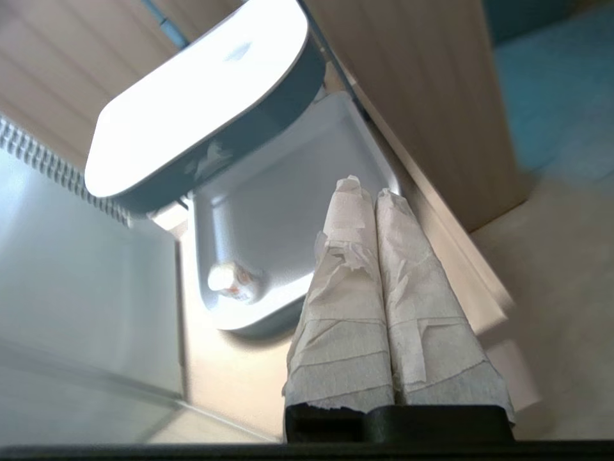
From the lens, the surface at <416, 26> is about 91.1 cm away.
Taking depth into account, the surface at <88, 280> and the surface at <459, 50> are 91.7 cm apart.
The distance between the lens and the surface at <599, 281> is 118.9 cm.
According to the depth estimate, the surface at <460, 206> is 136.4 cm from the camera.
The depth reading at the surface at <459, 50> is 98.0 cm.
